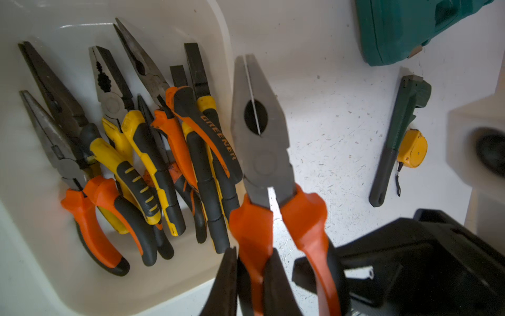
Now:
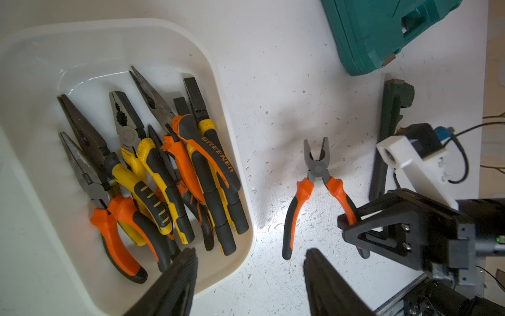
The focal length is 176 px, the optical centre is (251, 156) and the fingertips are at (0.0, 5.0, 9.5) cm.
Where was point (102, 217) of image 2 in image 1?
[76, 200]
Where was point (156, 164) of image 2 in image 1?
[145, 143]
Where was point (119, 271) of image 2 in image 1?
[95, 261]
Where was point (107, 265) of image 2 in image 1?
[82, 254]
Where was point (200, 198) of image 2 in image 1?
[195, 186]
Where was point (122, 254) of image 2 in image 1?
[100, 243]
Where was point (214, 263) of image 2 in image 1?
[204, 258]
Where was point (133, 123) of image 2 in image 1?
[119, 90]
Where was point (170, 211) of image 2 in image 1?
[159, 198]
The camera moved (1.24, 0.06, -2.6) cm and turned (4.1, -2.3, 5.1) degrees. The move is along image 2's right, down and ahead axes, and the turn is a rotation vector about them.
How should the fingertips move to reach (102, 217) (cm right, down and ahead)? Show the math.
In image 1: (76, 200)
Lens distortion: small
With the camera's turn undone = (76, 200) rotated by (-4.1, 2.3, -5.1) degrees = (91, 227)
Parallax in x = 91 - 102 = -11 px
Pixels from centre = 91 - 251 = -160 px
Depth = (focal length * move right - pixels from centre * move ahead) / parallax = (176 * 1.24 - (-160) * (-2.6)) / (-11) = (218.24 - 416) / (-11) = -197.76 / (-11) = 18.0 cm
Right of the camera ~ -15.3 cm
Down from the camera ~ 5.8 cm
From the fingertips = (right, down, depth) - fingertips = (-15.3, 5.8, 18.0) - (0.0, 5.0, 9.5) = (-15.3, 0.8, 8.5) cm
Between the fingers? no
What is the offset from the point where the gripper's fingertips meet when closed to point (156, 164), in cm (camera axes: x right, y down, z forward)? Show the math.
In image 1: (145, 143)
Lens distortion: small
With the camera's turn undone = (145, 143) rotated by (-4.1, 2.3, -5.1) degrees = (154, 165)
Parallax in x = 154 - 156 = -2 px, too small to triangulate
Depth ~ 19.1 cm
Right of the camera = (x - centre x) * depth / focal length = (156 - 251) * 19.1 / 176 = -10.3 cm
Down from the camera = (y - centre y) * depth / focal length = (164 - 156) * 19.1 / 176 = 0.9 cm
From the fingertips = (right, down, depth) - fingertips = (-10.3, 0.9, 19.1) - (0.0, 5.0, 9.5) = (-10.3, -4.1, 9.6) cm
Between the fingers? no
